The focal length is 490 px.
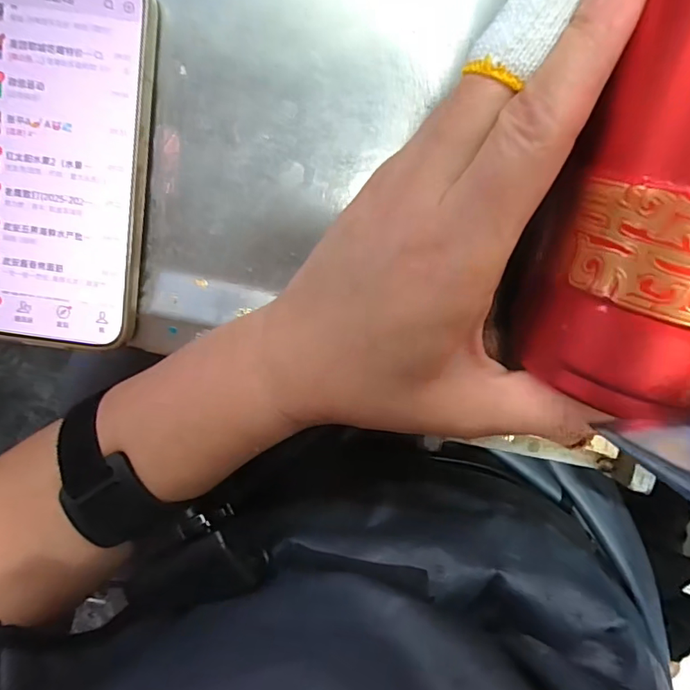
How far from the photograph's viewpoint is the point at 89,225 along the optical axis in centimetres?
21.3

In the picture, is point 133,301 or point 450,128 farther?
point 133,301

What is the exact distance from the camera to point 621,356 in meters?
0.148

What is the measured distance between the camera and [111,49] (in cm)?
20.3

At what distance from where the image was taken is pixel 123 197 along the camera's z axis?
0.698 ft

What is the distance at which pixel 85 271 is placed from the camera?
0.215m

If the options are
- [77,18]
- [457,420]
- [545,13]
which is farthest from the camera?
[77,18]

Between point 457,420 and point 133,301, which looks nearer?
point 457,420

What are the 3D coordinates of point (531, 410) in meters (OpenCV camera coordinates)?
(0.060, 0.021, 0.158)

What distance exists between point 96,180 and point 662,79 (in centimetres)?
20.5

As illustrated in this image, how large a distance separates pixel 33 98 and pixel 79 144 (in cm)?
2.7

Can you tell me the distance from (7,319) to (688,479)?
0.255 metres

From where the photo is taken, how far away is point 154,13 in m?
0.207

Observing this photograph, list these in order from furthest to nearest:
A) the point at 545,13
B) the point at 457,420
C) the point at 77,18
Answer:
the point at 77,18
the point at 457,420
the point at 545,13

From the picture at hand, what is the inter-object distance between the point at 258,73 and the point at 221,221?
6.5cm

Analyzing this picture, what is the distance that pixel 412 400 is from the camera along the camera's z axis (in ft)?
0.530

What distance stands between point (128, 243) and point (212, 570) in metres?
0.146

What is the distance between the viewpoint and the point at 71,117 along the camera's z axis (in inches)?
8.13

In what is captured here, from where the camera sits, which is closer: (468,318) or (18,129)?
(468,318)

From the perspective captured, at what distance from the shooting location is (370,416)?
0.171 meters

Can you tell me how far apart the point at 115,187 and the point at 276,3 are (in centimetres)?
10.4

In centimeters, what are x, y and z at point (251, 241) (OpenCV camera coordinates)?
(-4.3, -4.8, 22.8)

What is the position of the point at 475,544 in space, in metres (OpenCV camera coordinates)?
(0.063, 0.096, 0.235)
